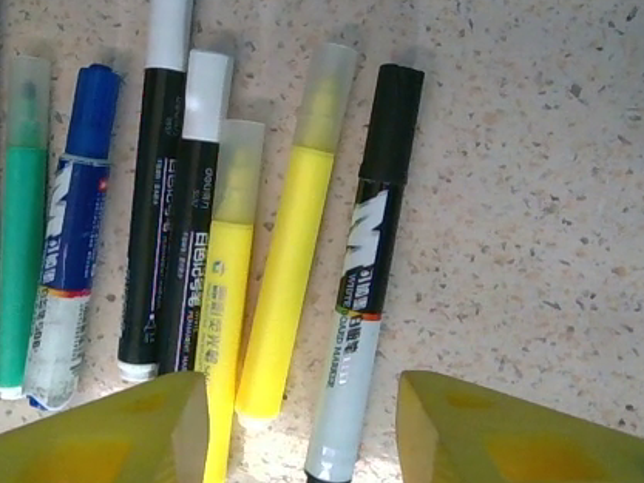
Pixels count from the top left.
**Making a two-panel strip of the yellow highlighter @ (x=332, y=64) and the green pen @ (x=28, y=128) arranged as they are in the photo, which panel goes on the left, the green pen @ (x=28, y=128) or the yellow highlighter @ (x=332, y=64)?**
The green pen

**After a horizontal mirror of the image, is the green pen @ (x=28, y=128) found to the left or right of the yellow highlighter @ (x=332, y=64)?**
Right

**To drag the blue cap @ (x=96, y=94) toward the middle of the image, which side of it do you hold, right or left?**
Right

